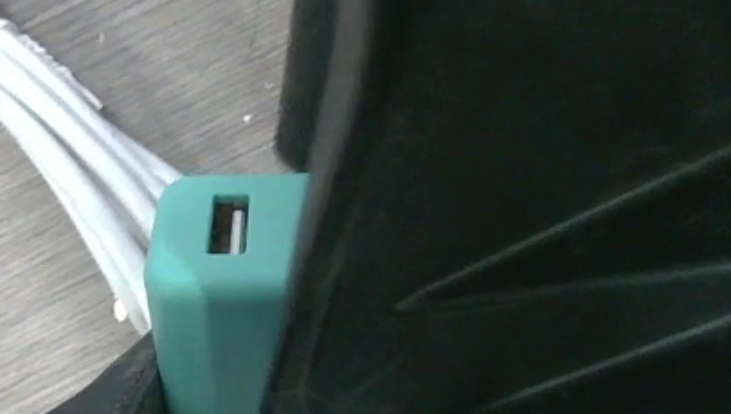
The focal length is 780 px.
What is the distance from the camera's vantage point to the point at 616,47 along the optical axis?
2.15 inches

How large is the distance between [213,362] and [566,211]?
0.200ft

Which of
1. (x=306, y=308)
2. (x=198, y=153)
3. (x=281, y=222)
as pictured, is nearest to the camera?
(x=306, y=308)

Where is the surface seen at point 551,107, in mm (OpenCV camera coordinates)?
(13, -7, 58)

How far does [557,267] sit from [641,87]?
1.8 cm

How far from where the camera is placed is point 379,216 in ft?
0.212

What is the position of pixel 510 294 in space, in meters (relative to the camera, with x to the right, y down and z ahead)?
(0.013, 0.008, 0.072)

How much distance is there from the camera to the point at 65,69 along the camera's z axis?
228 millimetres

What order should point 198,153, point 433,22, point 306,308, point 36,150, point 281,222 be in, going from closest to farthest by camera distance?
point 433,22 → point 306,308 → point 281,222 → point 36,150 → point 198,153

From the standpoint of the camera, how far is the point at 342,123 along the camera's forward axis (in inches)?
2.17

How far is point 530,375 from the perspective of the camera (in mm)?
83

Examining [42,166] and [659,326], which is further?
[42,166]

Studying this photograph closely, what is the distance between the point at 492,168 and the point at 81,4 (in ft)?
0.688

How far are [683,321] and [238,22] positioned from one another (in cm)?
19.3

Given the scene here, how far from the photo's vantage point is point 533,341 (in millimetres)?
78

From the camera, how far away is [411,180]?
6.2 cm

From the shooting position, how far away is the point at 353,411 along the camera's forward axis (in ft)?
0.285

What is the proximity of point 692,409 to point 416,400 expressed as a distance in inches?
1.09

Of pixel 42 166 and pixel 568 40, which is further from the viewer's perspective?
pixel 42 166

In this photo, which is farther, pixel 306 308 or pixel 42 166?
pixel 42 166

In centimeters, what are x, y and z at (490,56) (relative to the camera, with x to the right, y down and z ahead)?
(0.8, -1.0, 5.4)

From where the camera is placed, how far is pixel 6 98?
19.0 cm
